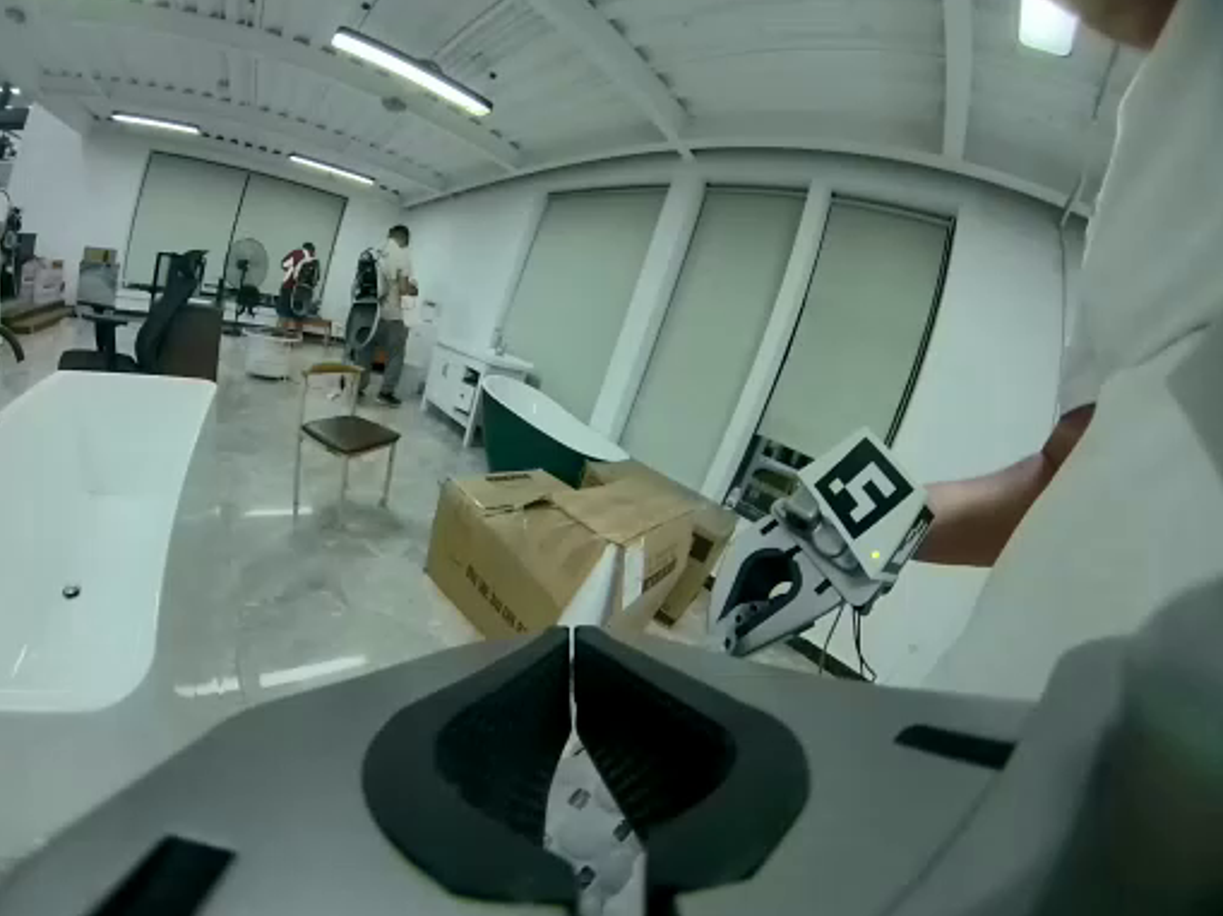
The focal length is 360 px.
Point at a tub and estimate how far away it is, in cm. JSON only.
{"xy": [532, 433], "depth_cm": 222.7}
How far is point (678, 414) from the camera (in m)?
2.44
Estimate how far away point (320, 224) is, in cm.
459.9
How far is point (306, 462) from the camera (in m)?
1.89
